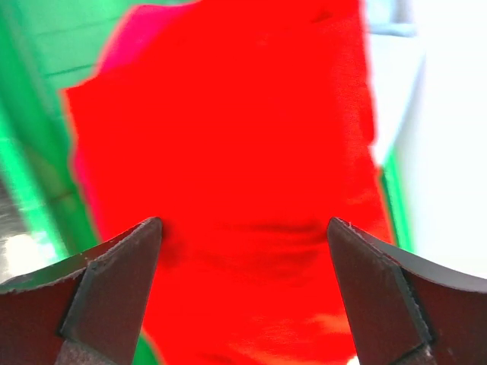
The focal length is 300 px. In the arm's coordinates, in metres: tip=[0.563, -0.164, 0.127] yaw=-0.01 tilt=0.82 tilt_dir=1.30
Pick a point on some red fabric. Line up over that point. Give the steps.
Red fabric: pixel (232, 134)
Spot straight below the gripper: (235, 218)
Offset right in the image ~ 0.001 m
Offset up in the image ~ 0.046 m
Image right, in the arm's axes = (cos(yaw), sin(yaw)) = (cos(-0.01), sin(-0.01)) = (1.000, -0.010)
Image up, in the arm's axes = (-sin(yaw), cos(yaw)) = (0.010, 1.000)
Move = offset right * image right + offset up * image up = 0.001 * (1.000, -0.010) + 0.046 * (0.010, 1.000) = (0.001, 0.046) m
Target = tip + move = (0.563, -0.164) + (0.001, 0.046) = (0.564, -0.118) m
Distance to move = sqrt(0.001**2 + 0.046**2) = 0.046 m
Lined up to begin with (within 0.02 m)? 0.046 >= 0.02, so no
